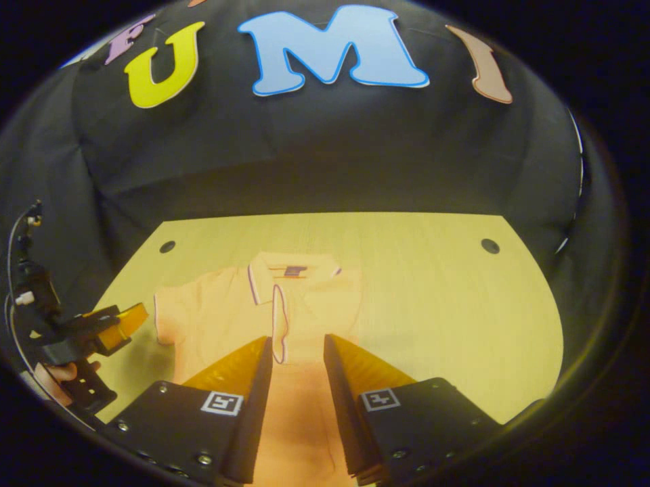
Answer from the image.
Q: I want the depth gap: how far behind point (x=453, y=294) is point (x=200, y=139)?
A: approximately 6.5cm
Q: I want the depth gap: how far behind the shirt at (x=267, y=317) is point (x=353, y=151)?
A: approximately 10.3cm
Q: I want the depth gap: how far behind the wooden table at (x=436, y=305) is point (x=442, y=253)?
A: approximately 10.0cm
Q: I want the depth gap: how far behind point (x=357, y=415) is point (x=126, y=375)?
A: approximately 13.5cm
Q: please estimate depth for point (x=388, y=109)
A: approximately 34.0cm
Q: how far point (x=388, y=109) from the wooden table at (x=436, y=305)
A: approximately 40.0cm
